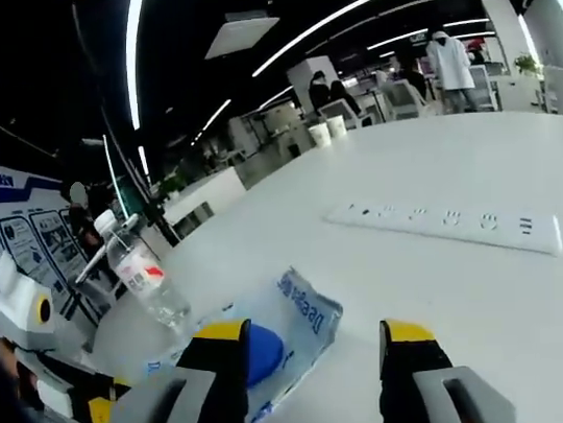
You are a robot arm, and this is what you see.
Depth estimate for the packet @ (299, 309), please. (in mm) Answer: 166
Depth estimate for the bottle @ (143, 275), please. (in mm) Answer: 224
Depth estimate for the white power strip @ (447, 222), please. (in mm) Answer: 177
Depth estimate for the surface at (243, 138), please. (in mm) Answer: 4832
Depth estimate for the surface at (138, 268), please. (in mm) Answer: 221
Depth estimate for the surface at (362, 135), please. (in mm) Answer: 712
